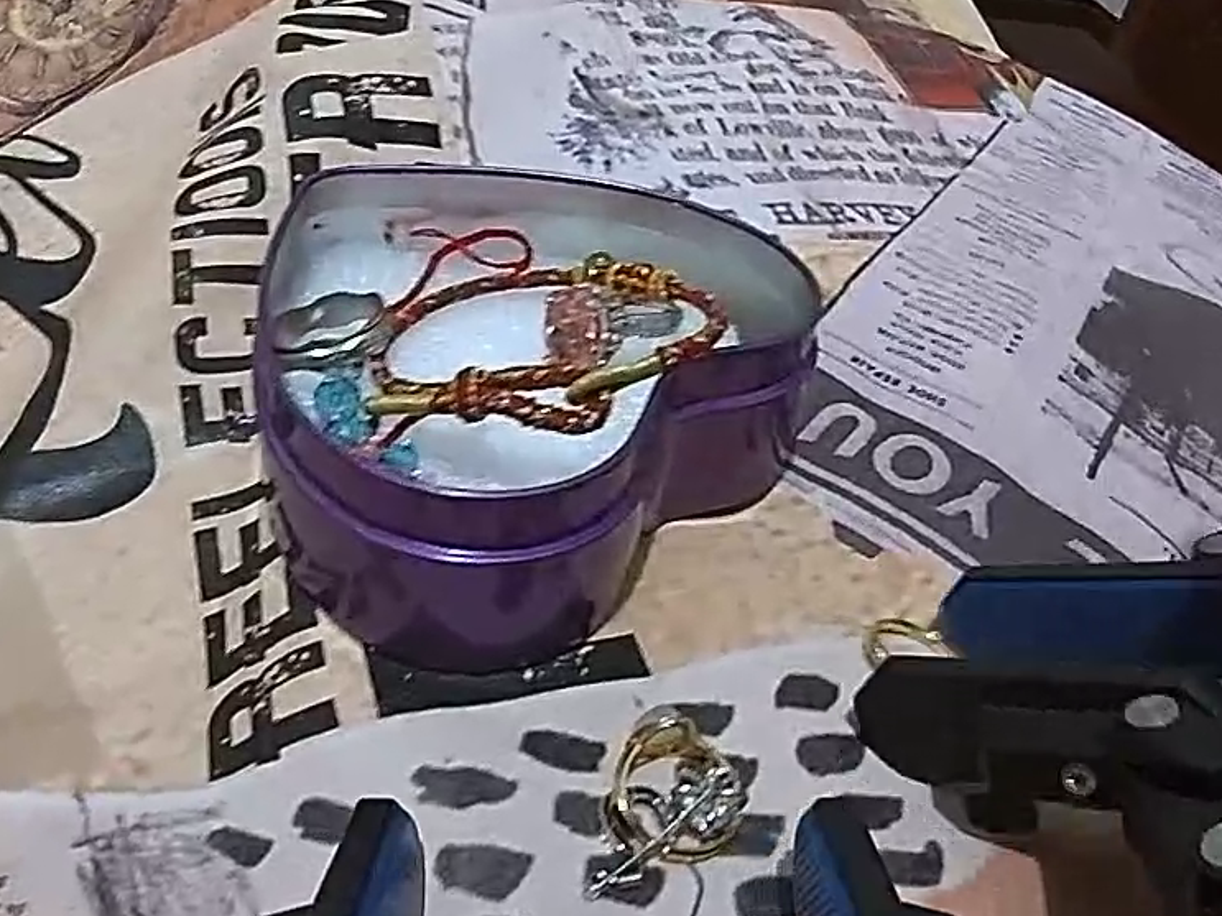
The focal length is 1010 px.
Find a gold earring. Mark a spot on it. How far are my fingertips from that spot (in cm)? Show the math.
Where the fingertips would meet: at (614, 837), depth ≈ 13.1 cm
Gold earring: at (666, 808), depth ≈ 13.5 cm
Forward = object depth - fingertip depth = 13.5 - 13.1 = 0.4 cm
Right of the fingertips ≈ 0.7 cm
Down from the fingertips ≈ -0.3 cm
Distance = √(forward² + right² + down²) = √(0.4² + 0.7² + (-0.3)²) = 0.9 cm
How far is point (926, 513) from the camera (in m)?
0.184
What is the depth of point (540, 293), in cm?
17.8
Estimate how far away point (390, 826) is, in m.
0.112
